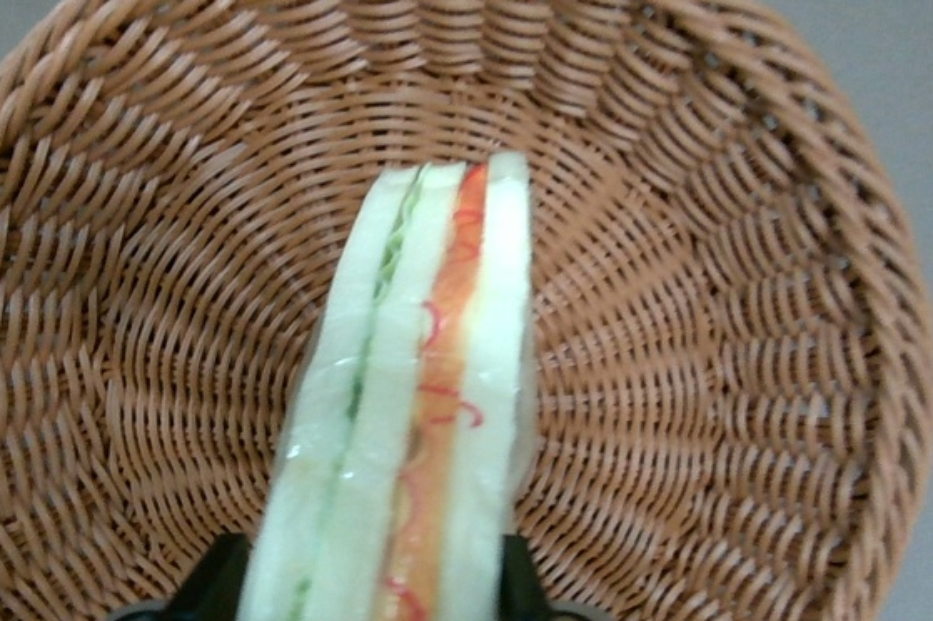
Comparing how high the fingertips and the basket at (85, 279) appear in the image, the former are lower.
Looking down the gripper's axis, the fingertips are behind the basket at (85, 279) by 6.6 centimetres.
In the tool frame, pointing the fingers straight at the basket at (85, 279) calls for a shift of 10.1 centimetres left and 6.8 centimetres up.
